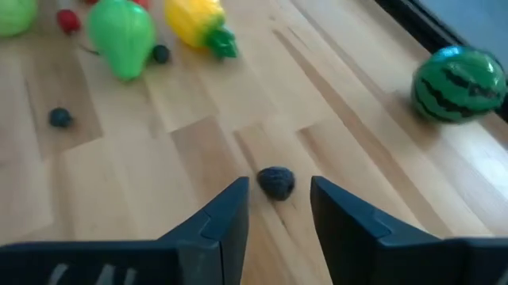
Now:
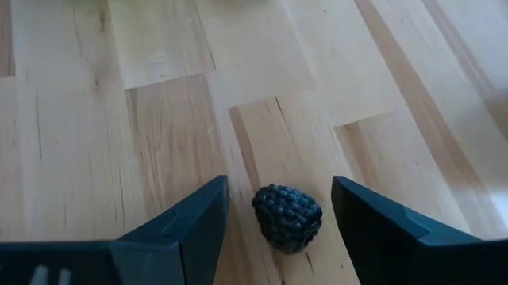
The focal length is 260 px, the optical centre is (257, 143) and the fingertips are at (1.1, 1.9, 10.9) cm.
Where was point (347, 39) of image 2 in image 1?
[292, 81]
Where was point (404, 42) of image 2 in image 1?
[327, 77]
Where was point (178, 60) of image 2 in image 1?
[195, 110]
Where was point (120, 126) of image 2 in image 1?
[172, 154]
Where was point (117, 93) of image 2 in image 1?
[165, 135]
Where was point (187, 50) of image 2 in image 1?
[200, 104]
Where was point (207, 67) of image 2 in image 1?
[214, 112]
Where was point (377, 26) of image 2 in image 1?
[309, 70]
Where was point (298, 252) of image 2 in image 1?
[286, 199]
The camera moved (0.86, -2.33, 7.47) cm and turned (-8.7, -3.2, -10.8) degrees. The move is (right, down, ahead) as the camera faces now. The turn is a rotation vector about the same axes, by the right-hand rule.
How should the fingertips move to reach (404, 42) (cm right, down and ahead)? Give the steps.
Match in image 1: (327, 77)
Lens distortion: small
With the camera's turn undone = (327, 77) rotated by (8.7, 3.2, 10.8) degrees = (362, 49)
Shift in x = 362 - 404 = -42 px
Pixels from centre = 362 - 257 = 105 px
Depth = (focal length * move right - pixels from centre * move ahead) / shift = (260 * 0.86 - 105 * 7.47) / (-42) = (223.6 - 784.35) / (-42) = -560.75 / (-42) = 13.4 cm
Right of the camera ≈ 7.7 cm
Down from the camera ≈ -5.3 cm
From the fingertips = (right, down, depth) - fingertips = (7.7, -5.3, 13.4) - (1.1, 1.9, 10.9) = (6.6, -7.2, 2.5) cm
Would closing now pinch that exact spot? no
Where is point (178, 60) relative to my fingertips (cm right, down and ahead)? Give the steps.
Match in image 1: (195, 110)
Lens distortion: small
With the camera's turn undone = (195, 110) rotated by (8.7, 3.2, 10.8) degrees = (219, 60)
Shift in x = 219 - 178 = 41 px
Pixels from centre = 219 - 257 = -38 px
Depth = (focal length * move right - pixels from centre * move ahead) / shift = (260 * 0.86 - (-38) * 7.47) / 41 = (223.6 - (-283.86)) / 41 = 507.46 / 41 = 12.4 cm
Right of the camera = (x - centre x) * depth / focal length = (178 - 257) * 12.4 / 260 = -3.8 cm
Down from the camera = (y - centre y) * depth / focal length = (60 - 143) * 12.4 / 260 = -4.0 cm
From the fingertips = (right, down, depth) - fingertips = (-3.8, -4.0, 12.4) - (1.1, 1.9, 10.9) = (-4.9, -5.9, 1.5) cm
Would closing now pinch that exact spot? no
